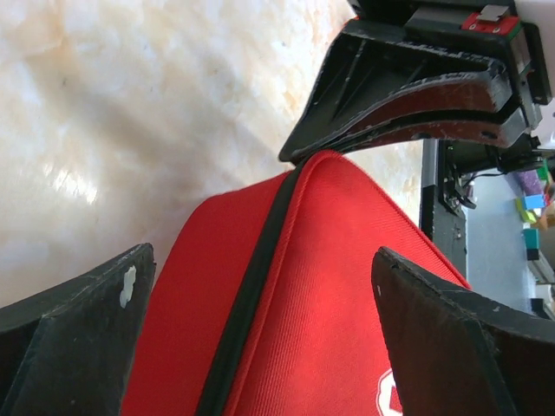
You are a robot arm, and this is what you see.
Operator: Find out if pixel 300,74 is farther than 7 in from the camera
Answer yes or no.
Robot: Yes
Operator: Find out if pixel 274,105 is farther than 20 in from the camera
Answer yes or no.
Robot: No
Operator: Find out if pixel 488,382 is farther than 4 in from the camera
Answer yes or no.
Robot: No
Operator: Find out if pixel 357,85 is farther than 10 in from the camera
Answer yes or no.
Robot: No
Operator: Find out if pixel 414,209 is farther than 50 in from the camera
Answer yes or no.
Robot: No
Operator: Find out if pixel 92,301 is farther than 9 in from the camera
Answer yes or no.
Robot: No
